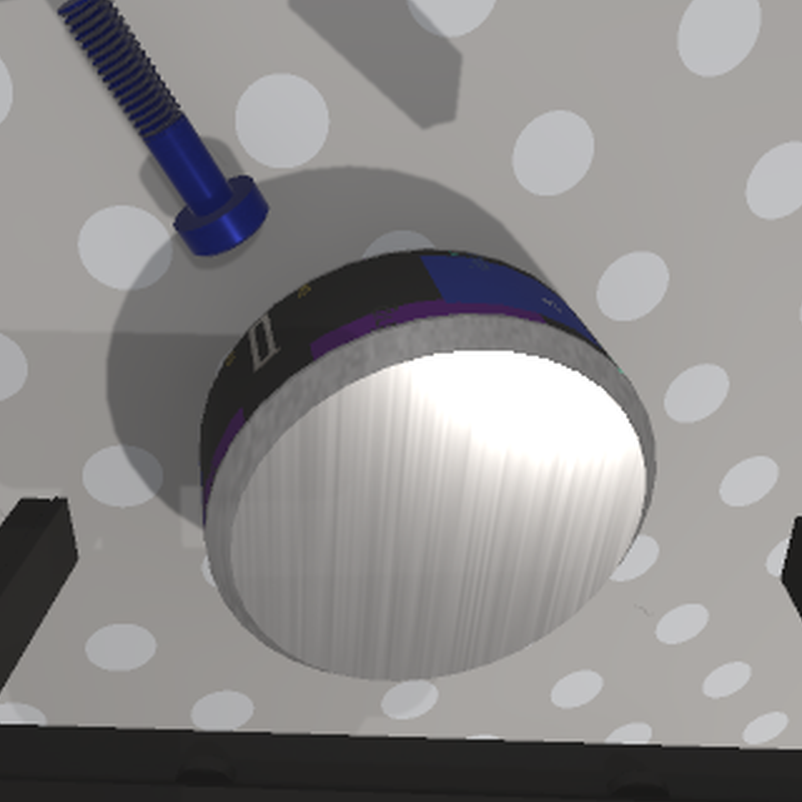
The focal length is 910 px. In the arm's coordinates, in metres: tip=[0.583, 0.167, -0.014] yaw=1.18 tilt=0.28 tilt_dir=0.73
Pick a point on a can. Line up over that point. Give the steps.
Can: pixel (419, 467)
Spot straight below the gripper: (381, 410)
Error right in the image ≈ 0.006 m
Error up in the image ≈ -0.013 m
Image right, in the arm's axes = (cos(yaw), sin(yaw)) = (cos(1.18), sin(1.18)) = (0.381, 0.925)
Image up, in the arm's axes = (-sin(yaw), cos(yaw)) = (-0.925, 0.381)
Move = error right × image right + error up × image up = 0.006 × (0.381, 0.925) + (-0.013) × (-0.925, 0.381) = (0.014, 0.001) m
New position = tip + move = (0.583, 0.167) + (0.014, 0.001) = (0.597, 0.168) m
Distance to move = √(0.014² + 0.001²) = 0.014 m
Lined up before moving (within 0.02 m)? 0.014 < 0.02, so yes
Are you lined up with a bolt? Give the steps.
Bolt: pixel (166, 131)
Spot straight below the gripper: (381, 410)
Error right in the image ≈ -0.028 m
Error up in the image ≈ 0.039 m
Image right, in the arm's axes = (cos(yaw), sin(yaw)) = (cos(1.18), sin(1.18)) = (0.381, 0.925)
Image up, in the arm's axes = (-sin(yaw), cos(yaw)) = (-0.925, 0.381)
Move = error right × image right + error up × image up = -0.028 × (0.381, 0.925) + 0.039 × (-0.925, 0.381) = (-0.047, -0.011) m
New position = tip + move = (0.583, 0.167) + (-0.047, -0.011) = (0.536, 0.156) m
Distance to move = √((-0.047)² + (-0.011)²) = 0.048 m
Lined up (within 0.02 m)? 0.048 ≥ 0.02, so no
